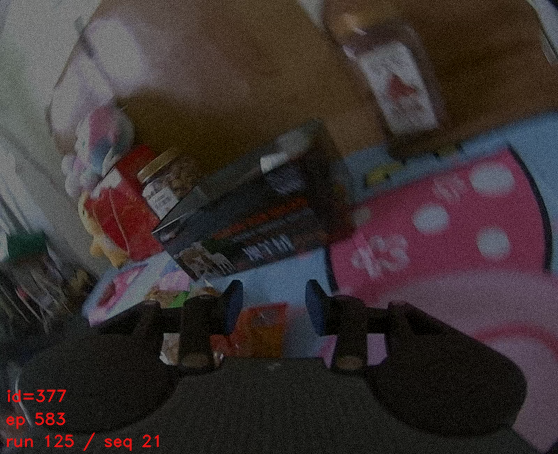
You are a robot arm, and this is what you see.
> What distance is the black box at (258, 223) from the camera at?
0.223 m
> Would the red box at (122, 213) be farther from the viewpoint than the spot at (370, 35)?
yes
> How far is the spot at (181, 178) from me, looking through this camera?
0.400 m
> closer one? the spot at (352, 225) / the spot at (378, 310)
the spot at (378, 310)
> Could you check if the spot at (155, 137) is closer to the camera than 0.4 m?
no
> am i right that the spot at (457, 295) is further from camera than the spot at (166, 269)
no
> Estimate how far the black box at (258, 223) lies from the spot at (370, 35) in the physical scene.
0.229 m
